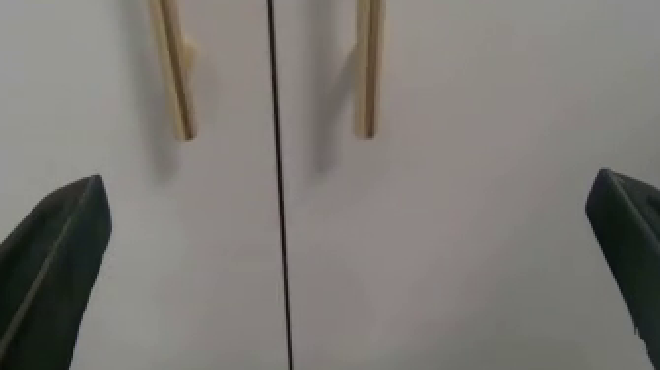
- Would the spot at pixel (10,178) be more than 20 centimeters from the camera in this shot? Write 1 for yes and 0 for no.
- 1
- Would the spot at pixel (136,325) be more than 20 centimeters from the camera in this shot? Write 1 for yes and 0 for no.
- 1
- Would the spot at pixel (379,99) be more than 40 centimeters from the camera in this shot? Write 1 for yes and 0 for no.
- 0
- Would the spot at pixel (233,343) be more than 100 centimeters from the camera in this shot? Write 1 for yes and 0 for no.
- 0
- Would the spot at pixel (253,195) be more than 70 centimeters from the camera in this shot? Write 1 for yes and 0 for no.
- 0
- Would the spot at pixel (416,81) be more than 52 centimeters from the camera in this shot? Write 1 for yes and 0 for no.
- 0
